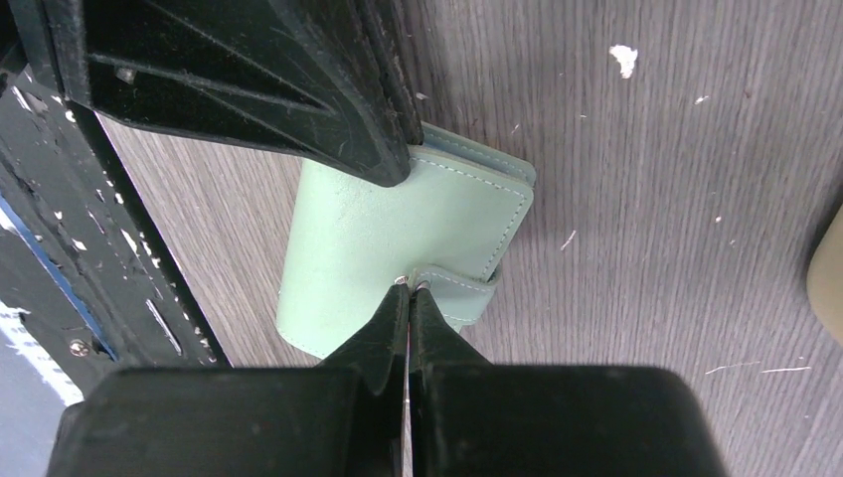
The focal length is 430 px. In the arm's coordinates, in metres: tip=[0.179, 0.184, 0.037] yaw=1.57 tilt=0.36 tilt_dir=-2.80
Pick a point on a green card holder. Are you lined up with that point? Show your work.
Green card holder: pixel (425, 231)
Going straight down, the gripper lands at: (418, 250)
Error right in the picture ~ 0.005 m
Error up in the picture ~ 0.022 m
Picture right, in the arm's axes = (cos(yaw), sin(yaw)) = (cos(1.57), sin(1.57)) = (0.001, 1.000)
Picture up, in the arm's axes = (-sin(yaw), cos(yaw)) = (-1.000, 0.001)
Move = error right * picture right + error up * picture up = 0.005 * (0.001, 1.000) + 0.022 * (-1.000, 0.001) = (-0.022, 0.005) m
Goal = tip + move = (0.179, 0.184) + (-0.022, 0.005) = (0.157, 0.189) m
Distance to move = sqrt((-0.022)**2 + 0.005**2) = 0.023 m
Lined up (within 0.02 m)? 0.023 >= 0.02, so no
